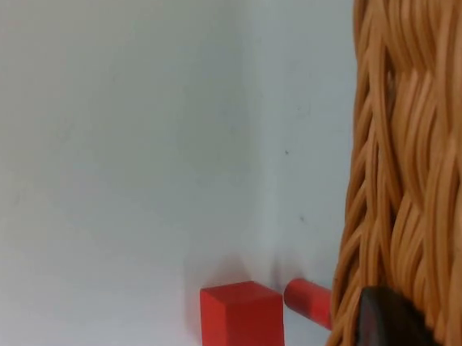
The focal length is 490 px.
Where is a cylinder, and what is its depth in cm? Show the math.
Position in the image: (307, 299)
Edge pixels: (303, 316), (318, 285)
Apparent size = √((318 − 303)² + (316 − 285)²) = 34 px
Real size ≈ 2.8 cm
Distance from the camera = focal length × real size / apparent size = 490 × 2.8 / 34 = 40.4 cm
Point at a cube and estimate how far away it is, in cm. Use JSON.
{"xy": [243, 321], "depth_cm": 36.4}
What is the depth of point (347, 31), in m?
0.454
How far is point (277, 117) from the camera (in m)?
0.428
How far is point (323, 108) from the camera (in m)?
0.447
